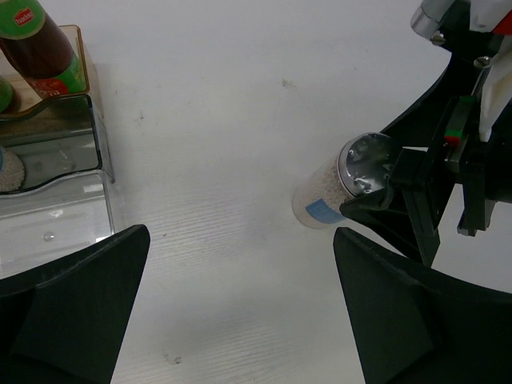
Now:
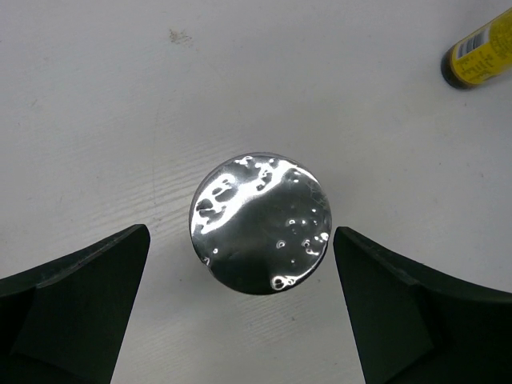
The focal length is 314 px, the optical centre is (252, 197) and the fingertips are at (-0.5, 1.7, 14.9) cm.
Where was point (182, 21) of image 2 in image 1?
[291, 75]
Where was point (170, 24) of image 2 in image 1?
[283, 75]
